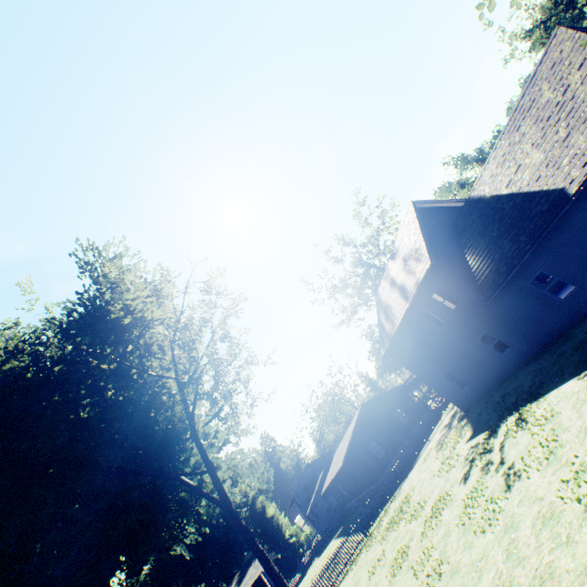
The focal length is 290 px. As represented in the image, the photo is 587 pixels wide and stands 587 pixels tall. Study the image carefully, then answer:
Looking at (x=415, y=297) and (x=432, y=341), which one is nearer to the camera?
(x=415, y=297)

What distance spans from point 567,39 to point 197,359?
22.6 meters

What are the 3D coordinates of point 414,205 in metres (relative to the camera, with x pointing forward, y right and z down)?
(21.58, 8.87, -6.44)

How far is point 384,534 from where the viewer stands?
18000 millimetres

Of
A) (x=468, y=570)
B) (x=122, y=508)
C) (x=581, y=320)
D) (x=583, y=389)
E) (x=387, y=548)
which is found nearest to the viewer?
(x=468, y=570)

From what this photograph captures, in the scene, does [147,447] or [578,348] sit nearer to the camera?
[578,348]

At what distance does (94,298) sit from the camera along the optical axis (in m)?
24.6

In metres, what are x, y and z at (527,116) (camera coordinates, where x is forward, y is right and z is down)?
(14.13, 11.28, -8.55)

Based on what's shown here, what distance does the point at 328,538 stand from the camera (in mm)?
43219

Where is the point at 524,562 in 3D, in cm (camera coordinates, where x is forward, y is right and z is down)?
(645, 507, 592)

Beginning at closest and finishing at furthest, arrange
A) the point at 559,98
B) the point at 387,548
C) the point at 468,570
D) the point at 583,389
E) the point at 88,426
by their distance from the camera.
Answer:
the point at 468,570 → the point at 583,389 → the point at 559,98 → the point at 88,426 → the point at 387,548

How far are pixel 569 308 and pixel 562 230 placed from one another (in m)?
3.89

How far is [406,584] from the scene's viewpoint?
10.8 m

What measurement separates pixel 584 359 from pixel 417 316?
10273 mm

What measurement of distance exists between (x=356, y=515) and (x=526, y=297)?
34244 mm

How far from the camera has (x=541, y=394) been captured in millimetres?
11609

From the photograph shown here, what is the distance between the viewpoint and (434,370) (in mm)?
22109

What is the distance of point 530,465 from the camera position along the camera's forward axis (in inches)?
349

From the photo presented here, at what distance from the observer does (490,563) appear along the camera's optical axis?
7.45 m

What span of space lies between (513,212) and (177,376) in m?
19.2

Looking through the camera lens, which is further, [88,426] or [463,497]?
[88,426]

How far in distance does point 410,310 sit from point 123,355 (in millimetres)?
21824

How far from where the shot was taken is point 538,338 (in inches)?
604
